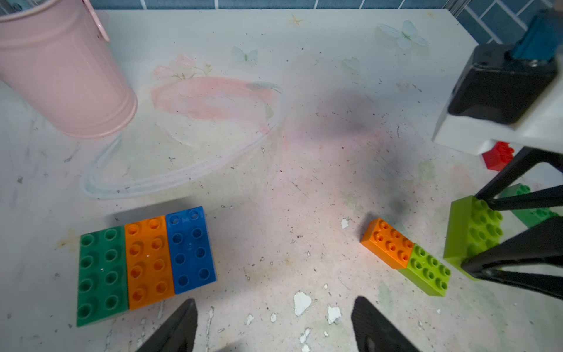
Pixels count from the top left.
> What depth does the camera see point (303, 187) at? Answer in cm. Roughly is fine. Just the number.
25
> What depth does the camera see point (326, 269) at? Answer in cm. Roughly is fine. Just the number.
22
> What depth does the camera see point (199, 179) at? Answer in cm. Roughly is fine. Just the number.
23
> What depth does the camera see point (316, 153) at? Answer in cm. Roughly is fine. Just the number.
28
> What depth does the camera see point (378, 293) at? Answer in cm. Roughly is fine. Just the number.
22
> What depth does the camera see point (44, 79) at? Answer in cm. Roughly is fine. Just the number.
17
